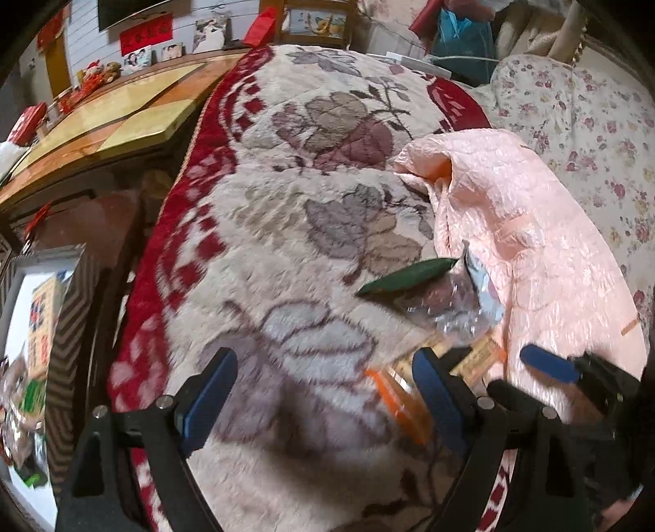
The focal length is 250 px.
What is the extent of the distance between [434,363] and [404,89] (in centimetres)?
42.6

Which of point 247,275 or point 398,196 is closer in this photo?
point 247,275

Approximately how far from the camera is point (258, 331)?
181mm

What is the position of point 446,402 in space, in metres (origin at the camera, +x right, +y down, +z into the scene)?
(0.045, 0.044, 0.077)

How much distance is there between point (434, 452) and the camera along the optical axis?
15.0 centimetres

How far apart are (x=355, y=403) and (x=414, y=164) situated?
296mm

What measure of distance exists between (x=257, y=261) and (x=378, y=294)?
109 mm

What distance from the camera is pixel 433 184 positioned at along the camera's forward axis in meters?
0.285

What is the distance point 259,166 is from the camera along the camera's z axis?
0.968ft

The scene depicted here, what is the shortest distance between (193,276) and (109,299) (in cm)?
9.3

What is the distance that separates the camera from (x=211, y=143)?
0.975 feet

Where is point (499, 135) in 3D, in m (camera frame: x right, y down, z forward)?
(0.268, -0.224, 0.264)

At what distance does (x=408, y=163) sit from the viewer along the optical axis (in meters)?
0.308

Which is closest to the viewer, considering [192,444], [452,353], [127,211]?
[192,444]

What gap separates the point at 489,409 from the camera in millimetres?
64

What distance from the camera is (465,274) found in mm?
189

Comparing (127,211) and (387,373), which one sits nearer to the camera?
(387,373)
